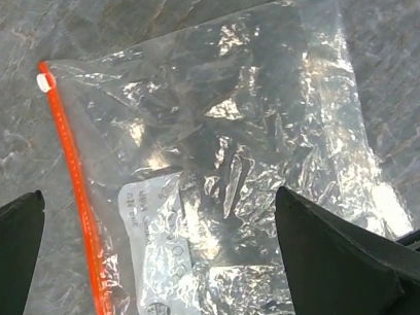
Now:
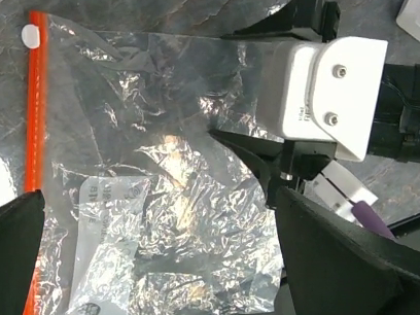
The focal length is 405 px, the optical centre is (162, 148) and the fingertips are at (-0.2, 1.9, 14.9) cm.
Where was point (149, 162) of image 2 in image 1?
[177, 159]
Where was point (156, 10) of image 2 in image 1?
[141, 21]
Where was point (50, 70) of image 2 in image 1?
[68, 104]
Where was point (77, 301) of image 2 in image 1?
[143, 302]
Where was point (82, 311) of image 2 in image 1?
[153, 311]
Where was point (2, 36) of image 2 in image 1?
[27, 91]
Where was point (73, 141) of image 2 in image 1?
[104, 158]
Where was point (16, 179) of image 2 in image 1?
[71, 201]
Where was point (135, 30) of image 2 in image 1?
[127, 46]
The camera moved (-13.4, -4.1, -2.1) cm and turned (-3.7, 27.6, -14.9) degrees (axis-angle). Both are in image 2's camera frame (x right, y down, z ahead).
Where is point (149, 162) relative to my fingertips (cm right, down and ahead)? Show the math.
Match in image 1: (177, 159)
Lens distortion: small
With the camera's turn undone = (177, 159) rotated by (3.7, -27.6, 14.9) degrees = (-29, 109)
Shift in x = -29 - 149 = -178 px
Pixels from centre = -29 - 162 = -191 px
Depth = (focal length · move right - pixels from centre · move ahead) / shift = (405 · (-13.4) - (-191) · (-2.1)) / (-178) = (-5427 - 401.1) / (-178) = -5828.1 / (-178) = 32.7 cm
Right of the camera = (x - centre x) · depth / focal length = (149 - 162) · 32.7 / 405 = -1.0 cm
Down from the camera = (y - centre y) · depth / focal length = (162 - 148) · 32.7 / 405 = 1.1 cm
Offset = (right, down, depth) - fingertips = (-1.0, 1.1, 32.7) - (-0.2, 1.9, 14.9) = (-0.8, -0.8, 17.8) cm
Between the fingers? no
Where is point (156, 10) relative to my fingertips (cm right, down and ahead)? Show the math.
Match in image 1: (141, 21)
Lens distortion: small
With the camera's turn undone = (141, 21) rotated by (3.7, -27.6, 14.9) degrees = (-32, -58)
Shift in x = -32 - 156 = -188 px
Pixels from centre = -32 - 162 = -194 px
Depth = (focal length · move right - pixels from centre · move ahead) / shift = (405 · (-13.4) - (-194) · (-2.1)) / (-188) = (-5427 - 407.4) / (-188) = -5834.4 / (-188) = 31.0 cm
Right of the camera = (x - centre x) · depth / focal length = (156 - 162) · 31.0 / 405 = -0.5 cm
Down from the camera = (y - centre y) · depth / focal length = (10 - 148) · 31.0 / 405 = -10.6 cm
Offset = (right, down, depth) - fingertips = (-0.5, -10.6, 31.0) - (-0.2, 1.9, 14.9) = (-0.3, -12.5, 16.1) cm
Between the fingers? no
